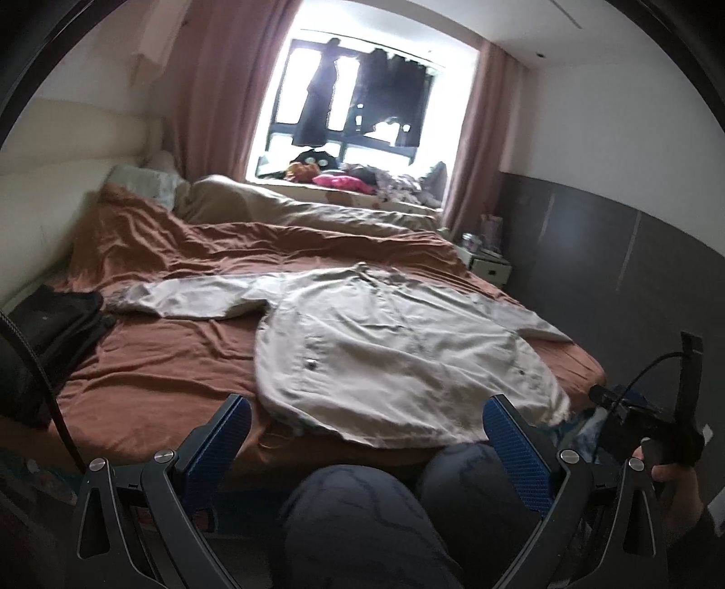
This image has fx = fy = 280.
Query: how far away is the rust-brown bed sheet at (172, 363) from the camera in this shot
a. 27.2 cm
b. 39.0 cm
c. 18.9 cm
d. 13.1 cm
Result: b
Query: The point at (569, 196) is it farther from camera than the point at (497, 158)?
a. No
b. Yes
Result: a
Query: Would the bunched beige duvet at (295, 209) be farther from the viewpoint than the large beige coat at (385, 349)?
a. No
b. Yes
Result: b
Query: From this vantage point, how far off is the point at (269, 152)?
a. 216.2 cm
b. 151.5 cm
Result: a
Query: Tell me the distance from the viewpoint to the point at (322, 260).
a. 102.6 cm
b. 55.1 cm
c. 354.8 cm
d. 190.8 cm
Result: a
